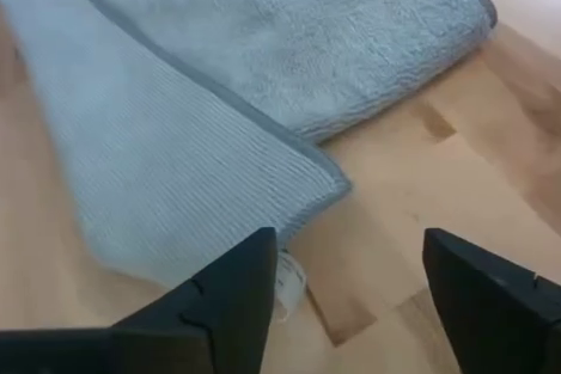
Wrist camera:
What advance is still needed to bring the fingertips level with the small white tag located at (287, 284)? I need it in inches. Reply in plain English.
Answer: Moving straight along its axis, the tool tip reaches the level of the small white tag located at (287, 284) after 1.0 in.
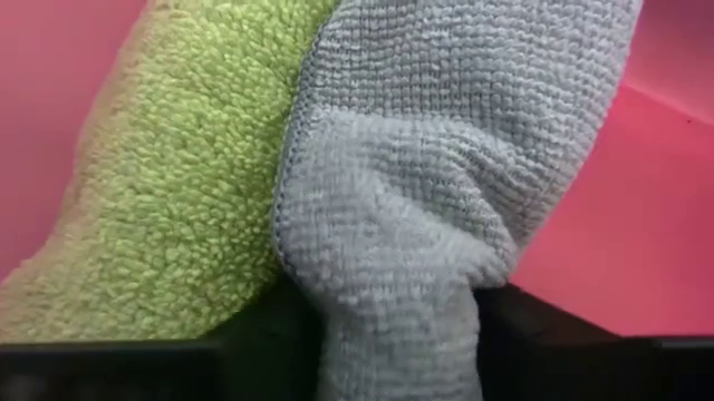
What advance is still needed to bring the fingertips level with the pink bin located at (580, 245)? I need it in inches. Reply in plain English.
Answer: Moving straight along its axis, the tool tip reaches the level of the pink bin located at (580, 245) after 1.0 in.
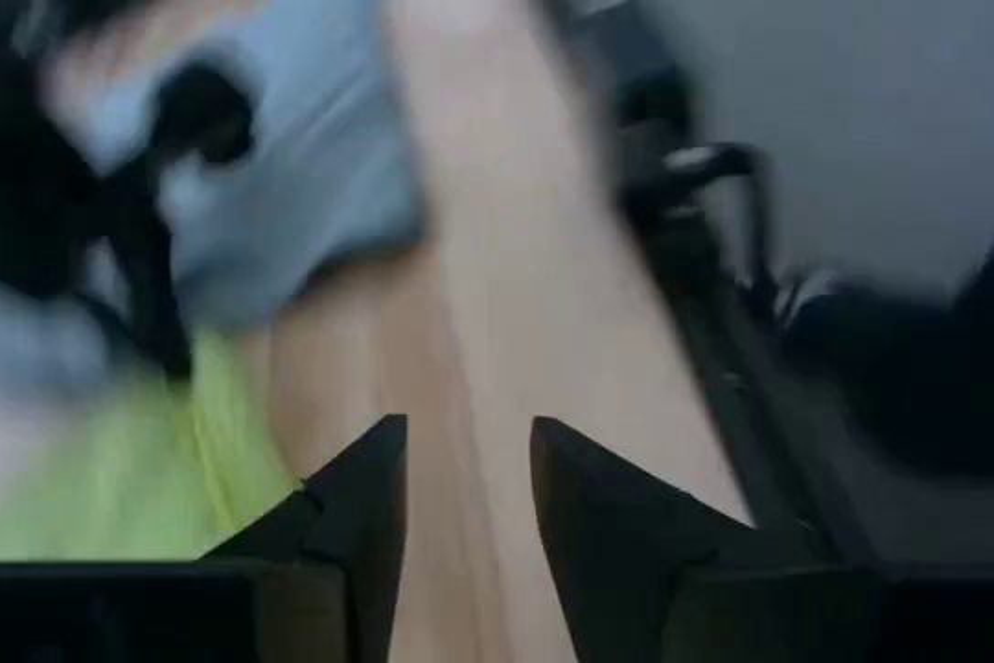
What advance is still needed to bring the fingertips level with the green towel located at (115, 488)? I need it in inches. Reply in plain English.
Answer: Moving straight along its axis, the tool tip reaches the level of the green towel located at (115, 488) after 3.9 in.
